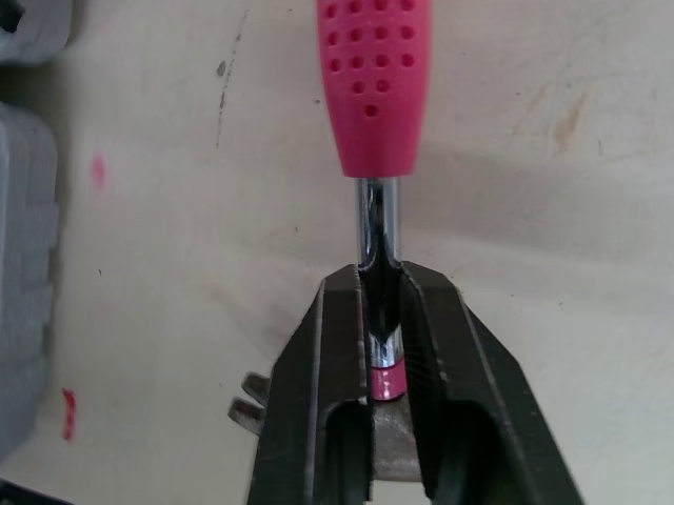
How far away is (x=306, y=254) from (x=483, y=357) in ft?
0.195

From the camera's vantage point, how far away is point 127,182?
0.386ft

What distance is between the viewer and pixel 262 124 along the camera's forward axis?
0.355 feet

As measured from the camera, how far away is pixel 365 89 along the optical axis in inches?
3.16

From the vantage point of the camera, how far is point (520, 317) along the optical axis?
0.348ft

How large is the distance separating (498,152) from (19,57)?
122mm

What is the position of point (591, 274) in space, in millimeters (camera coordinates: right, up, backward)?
(64, -5, -101)

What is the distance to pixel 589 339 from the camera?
10.4 cm

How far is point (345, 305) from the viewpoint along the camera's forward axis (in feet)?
0.254

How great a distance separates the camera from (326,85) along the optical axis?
3.30 inches

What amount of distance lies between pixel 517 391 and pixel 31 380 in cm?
13.2

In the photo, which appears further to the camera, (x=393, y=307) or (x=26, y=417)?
(x=26, y=417)

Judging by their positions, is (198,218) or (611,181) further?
(198,218)

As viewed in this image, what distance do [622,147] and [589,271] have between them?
3.0 centimetres

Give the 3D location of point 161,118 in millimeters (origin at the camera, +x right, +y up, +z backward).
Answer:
(-48, 37, -113)

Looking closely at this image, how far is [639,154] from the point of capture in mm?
94

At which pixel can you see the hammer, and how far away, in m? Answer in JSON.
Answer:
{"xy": [376, 221], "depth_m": 0.092}
